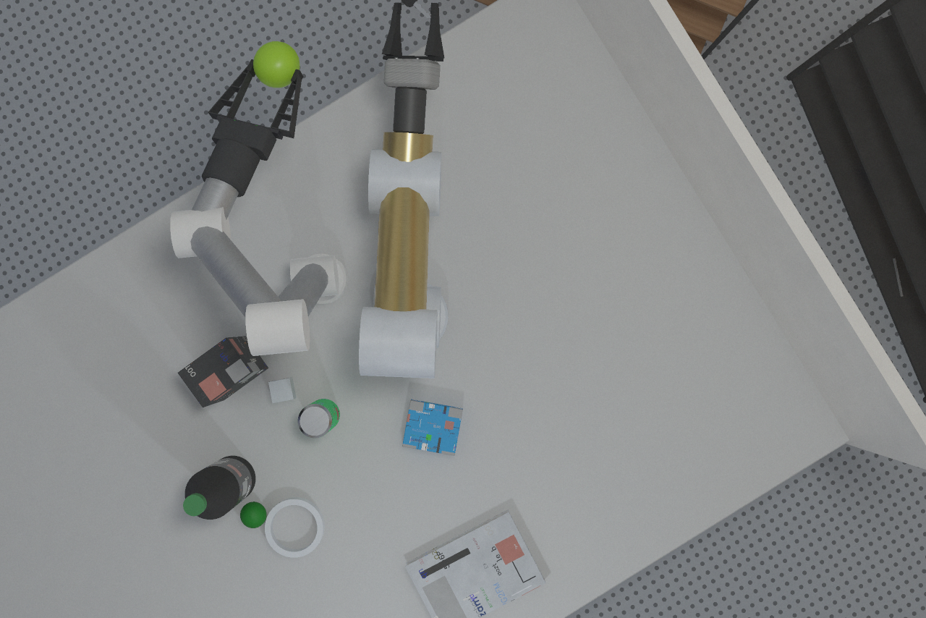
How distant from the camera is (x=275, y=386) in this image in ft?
6.722

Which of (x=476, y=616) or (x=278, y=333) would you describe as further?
(x=476, y=616)

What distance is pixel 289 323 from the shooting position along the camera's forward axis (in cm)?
149.7

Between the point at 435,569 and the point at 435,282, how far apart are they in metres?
0.466

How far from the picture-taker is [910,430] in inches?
67.49

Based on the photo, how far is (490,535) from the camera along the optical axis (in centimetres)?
205.3

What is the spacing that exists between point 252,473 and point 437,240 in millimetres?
485

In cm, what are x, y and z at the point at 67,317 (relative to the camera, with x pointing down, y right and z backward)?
(1.4, -65.0, -208.5)

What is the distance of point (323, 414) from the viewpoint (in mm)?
1949

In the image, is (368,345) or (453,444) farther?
(453,444)

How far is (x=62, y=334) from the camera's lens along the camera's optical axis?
2.085 m

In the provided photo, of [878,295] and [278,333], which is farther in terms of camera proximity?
[878,295]

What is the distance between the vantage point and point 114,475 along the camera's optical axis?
2083 mm

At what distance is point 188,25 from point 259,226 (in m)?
0.859

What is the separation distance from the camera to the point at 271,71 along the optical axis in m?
1.727

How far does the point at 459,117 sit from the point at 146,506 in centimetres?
82.1

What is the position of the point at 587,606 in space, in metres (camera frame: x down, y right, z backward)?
(0.643, 0.270, -2.739)

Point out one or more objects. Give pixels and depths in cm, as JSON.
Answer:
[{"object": "ball", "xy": [253, 514], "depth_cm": 204.0}]
